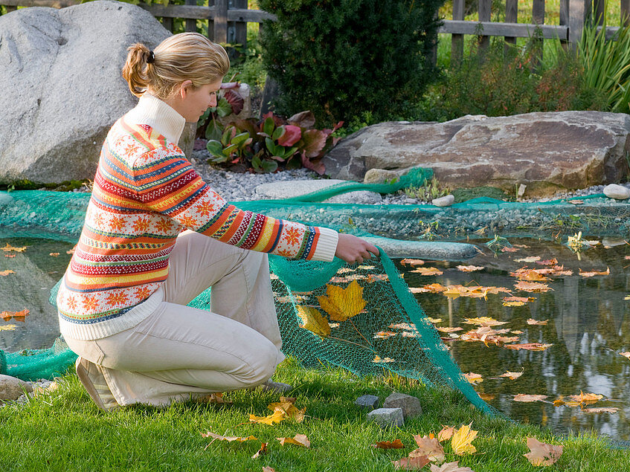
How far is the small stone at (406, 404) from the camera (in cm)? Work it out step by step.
Endpoints: (384, 400), (421, 412)
Real span ≈ 13.1 cm
Span in pixels = √((421 − 384)² + (412 − 400)²) = 39 px
Focal length ≈ 1730 px
Distance = focal length × real span ÷ span in pixels = 1730 × 13.1 ÷ 39 = 581.1 cm
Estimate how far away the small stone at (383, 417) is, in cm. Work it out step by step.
Endpoints: (366, 418), (403, 416)
Real span ≈ 12.1 cm
Span in pixels = √((403 − 366)² + (418 − 416)²) = 37 px
Distance = focal length × real span ÷ span in pixels = 1730 × 12.1 ÷ 37 = 565.8 cm
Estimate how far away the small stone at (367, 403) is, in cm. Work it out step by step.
Endpoints: (355, 400), (378, 404)
Real span ≈ 7.9 cm
Span in pixels = √((378 − 355)² + (404 − 400)²) = 23 px
Distance = focal length × real span ÷ span in pixels = 1730 × 7.9 ÷ 23 = 594.2 cm
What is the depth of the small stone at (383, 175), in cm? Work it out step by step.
Endpoints: (364, 176), (399, 176)
Real span ≈ 27.0 cm
Span in pixels = 399 − 364 = 35 px
Distance = focal length × real span ÷ span in pixels = 1730 × 27.0 ÷ 35 = 1334.6 cm
